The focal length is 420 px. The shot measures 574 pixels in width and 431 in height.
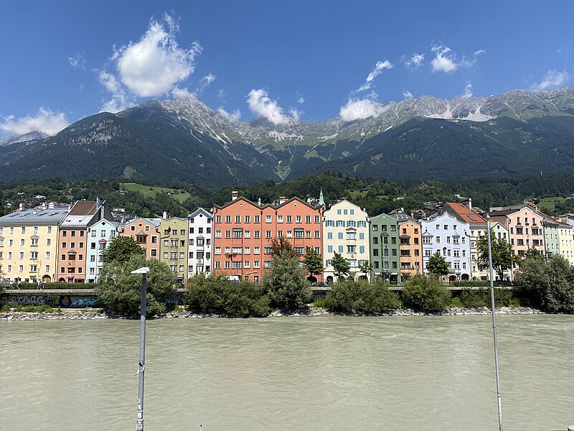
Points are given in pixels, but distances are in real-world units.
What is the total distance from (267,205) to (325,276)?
645 inches

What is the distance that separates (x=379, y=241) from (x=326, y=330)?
33.9m

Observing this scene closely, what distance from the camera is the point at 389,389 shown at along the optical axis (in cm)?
2617

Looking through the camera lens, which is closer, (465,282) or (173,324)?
(173,324)

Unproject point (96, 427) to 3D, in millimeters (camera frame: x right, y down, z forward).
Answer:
(-9228, 10270, 20422)

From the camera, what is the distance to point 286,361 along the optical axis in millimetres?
33094

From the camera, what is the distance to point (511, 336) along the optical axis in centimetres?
4309

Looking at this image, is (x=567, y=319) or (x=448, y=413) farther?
(x=567, y=319)

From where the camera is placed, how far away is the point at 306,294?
58.1 metres

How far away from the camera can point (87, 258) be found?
75.4 m

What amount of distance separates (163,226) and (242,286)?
25.9 m

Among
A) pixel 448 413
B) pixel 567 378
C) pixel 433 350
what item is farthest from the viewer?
pixel 433 350

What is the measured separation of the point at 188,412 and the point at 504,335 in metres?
35.2

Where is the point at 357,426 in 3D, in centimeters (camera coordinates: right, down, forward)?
(344, 1024, 2050)

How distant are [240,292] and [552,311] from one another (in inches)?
1777

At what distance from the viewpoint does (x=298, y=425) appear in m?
20.6

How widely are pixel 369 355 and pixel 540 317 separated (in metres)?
35.1

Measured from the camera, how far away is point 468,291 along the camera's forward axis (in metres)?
63.0

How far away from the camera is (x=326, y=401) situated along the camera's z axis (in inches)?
949

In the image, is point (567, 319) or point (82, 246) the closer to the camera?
point (567, 319)

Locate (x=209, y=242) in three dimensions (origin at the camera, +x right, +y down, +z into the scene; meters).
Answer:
(-13.91, 4.81, 75.31)

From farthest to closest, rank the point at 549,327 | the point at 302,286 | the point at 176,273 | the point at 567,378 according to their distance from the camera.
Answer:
1. the point at 176,273
2. the point at 302,286
3. the point at 549,327
4. the point at 567,378

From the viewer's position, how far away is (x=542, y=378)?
93.9 ft
